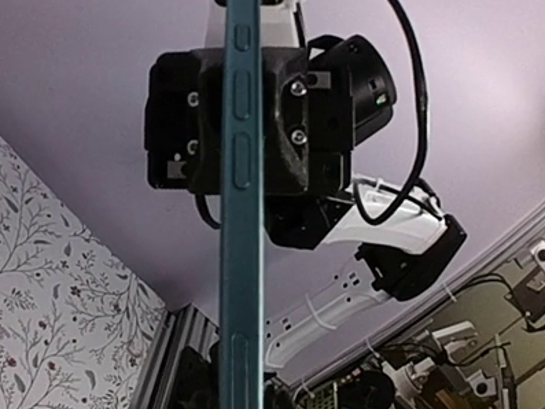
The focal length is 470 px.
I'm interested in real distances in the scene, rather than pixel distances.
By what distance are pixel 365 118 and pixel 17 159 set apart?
61.3 centimetres

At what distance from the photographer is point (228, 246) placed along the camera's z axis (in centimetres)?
8.4

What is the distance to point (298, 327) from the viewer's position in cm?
57.9

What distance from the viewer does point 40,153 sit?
0.744 meters

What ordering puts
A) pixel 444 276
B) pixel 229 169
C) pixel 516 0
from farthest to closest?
pixel 444 276
pixel 516 0
pixel 229 169

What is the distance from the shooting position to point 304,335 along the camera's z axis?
576mm

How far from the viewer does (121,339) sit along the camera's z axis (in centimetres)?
63.4

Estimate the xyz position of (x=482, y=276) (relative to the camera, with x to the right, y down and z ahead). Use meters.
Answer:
(0.395, 0.138, 0.817)

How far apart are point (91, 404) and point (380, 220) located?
39.9cm

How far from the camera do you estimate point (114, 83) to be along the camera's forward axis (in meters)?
0.703

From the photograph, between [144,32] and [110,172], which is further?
[110,172]

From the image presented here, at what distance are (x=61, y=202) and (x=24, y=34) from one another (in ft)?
0.962

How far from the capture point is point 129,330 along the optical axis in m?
0.662

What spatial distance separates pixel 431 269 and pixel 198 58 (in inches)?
15.86

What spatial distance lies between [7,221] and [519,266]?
0.877 m

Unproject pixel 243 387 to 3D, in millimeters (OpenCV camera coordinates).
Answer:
(-5, 33, 81)

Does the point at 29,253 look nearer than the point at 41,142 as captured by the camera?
Yes

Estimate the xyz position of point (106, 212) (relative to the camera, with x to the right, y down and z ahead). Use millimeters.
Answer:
(-289, 15, 781)

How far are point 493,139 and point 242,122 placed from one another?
0.758 metres

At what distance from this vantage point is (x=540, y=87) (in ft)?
2.311

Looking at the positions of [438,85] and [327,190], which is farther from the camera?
[438,85]

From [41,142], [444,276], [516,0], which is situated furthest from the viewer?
[444,276]

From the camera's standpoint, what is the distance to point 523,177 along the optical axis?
2.501ft
